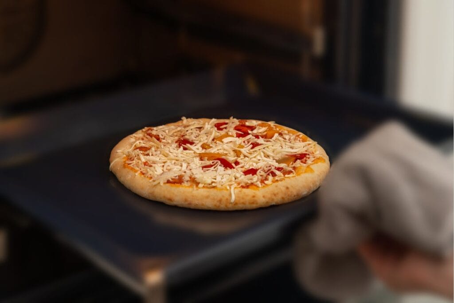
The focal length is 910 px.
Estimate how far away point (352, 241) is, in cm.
116.3
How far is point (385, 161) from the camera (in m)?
1.04
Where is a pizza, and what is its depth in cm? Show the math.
Location: (219, 164)
Edges: (110, 162), (327, 166)
Apparent size = √((327 − 110)² + (166 − 162)²) = 217 px
Actual size ≈ 25.0 cm
Distance = focal length × actual size / apparent size = 910 × 25.0 / 217 = 104.8 cm
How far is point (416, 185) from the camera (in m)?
1.02
